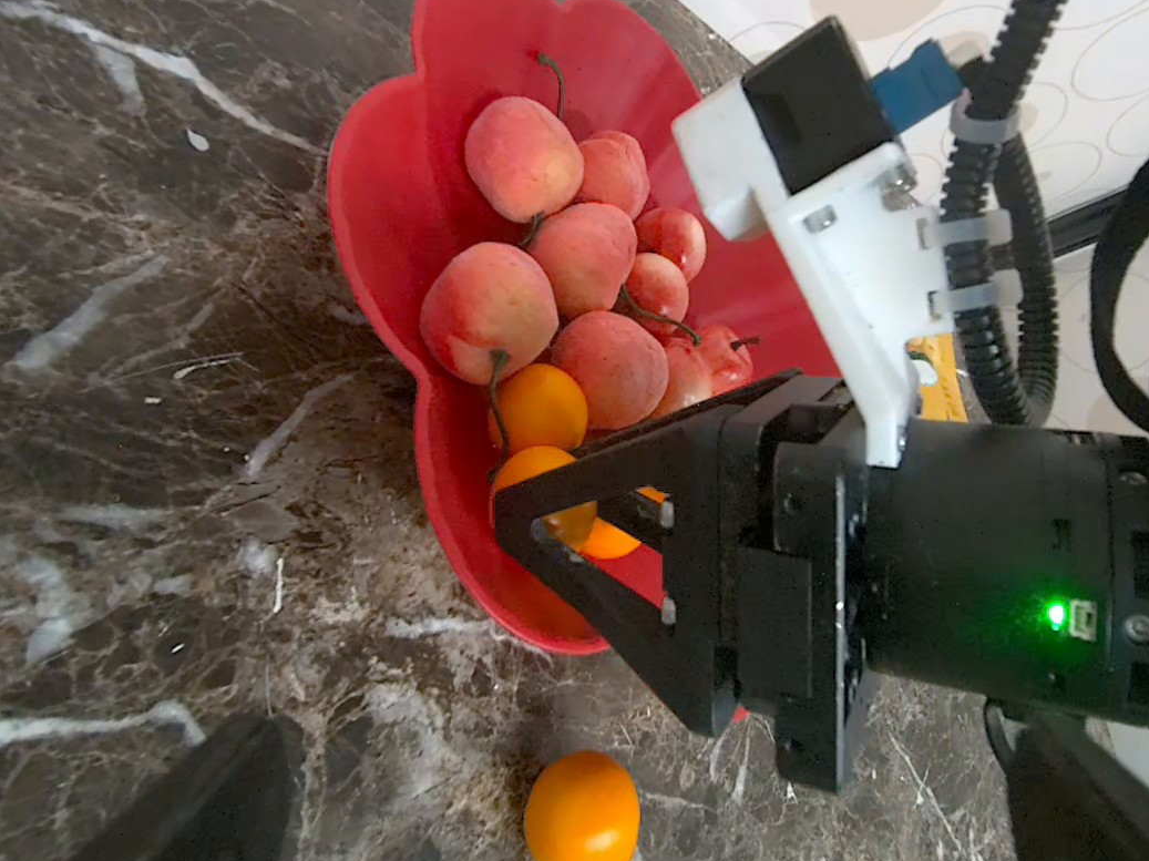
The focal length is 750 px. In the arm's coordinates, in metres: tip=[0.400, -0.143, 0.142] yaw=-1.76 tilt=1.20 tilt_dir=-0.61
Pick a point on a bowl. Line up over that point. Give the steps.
Bowl: at (398, 187)
Spot straight below the gripper: (233, 785)
Error right in the image: about -0.006 m (measured in the arm's xy plane; from this camera angle, the point appears right of the landing spot)
Error up in the image: about 0.144 m
Image right, in the arm's axes = (cos(yaw), sin(yaw)) = (cos(-1.76), sin(-1.76)) = (-0.188, -0.982)
Image up, in the arm's axes = (-sin(yaw), cos(yaw)) = (0.982, -0.188)
Move = error right * image right + error up * image up = -0.006 * (-0.188, -0.982) + 0.144 * (0.982, -0.188) = (0.143, -0.021) m
New position = tip + move = (0.400, -0.143) + (0.143, -0.021) = (0.543, -0.164) m
Length of the move = sqrt(0.143^2 + (-0.021)^2) = 0.145 m
Lined up before moving (within 0.02 m)? 0.145 >= 0.02, so no
